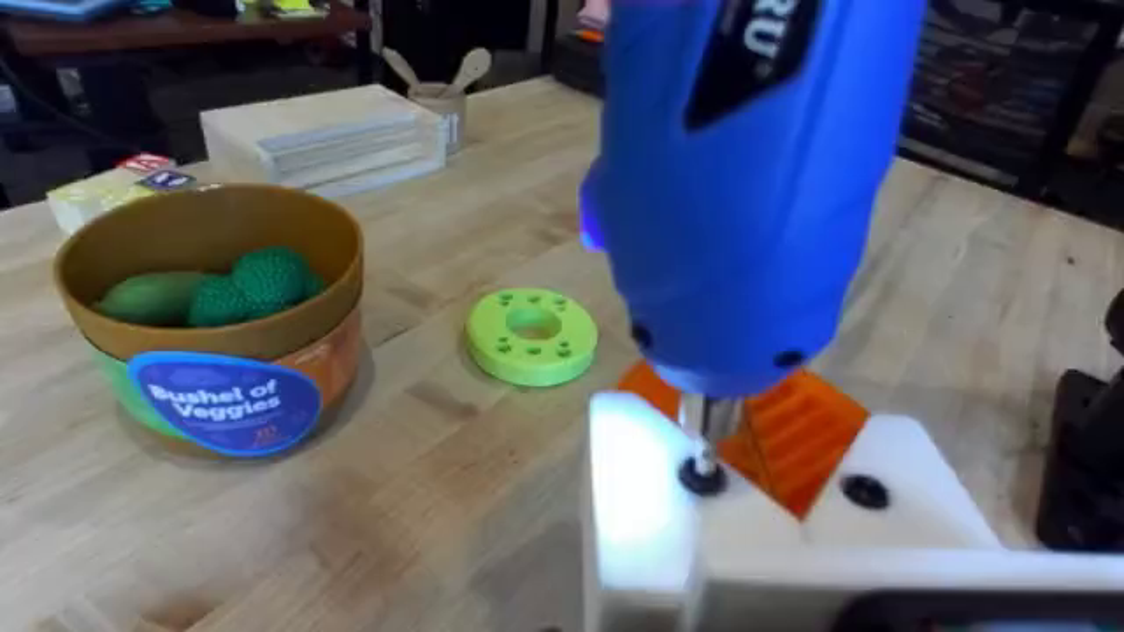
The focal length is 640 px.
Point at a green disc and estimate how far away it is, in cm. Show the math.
Pixel: (529, 330)
Edges: (468, 337), (596, 337)
Size in pixels = 596 - 468 = 128 px
Physical size ~ 8.6 cm
Distance = focal length * physical size / size in pixels = 640 * 8.6 / 128 = 43.0 cm
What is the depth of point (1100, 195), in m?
1.494
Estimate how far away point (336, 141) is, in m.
0.577
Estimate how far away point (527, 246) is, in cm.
55.7
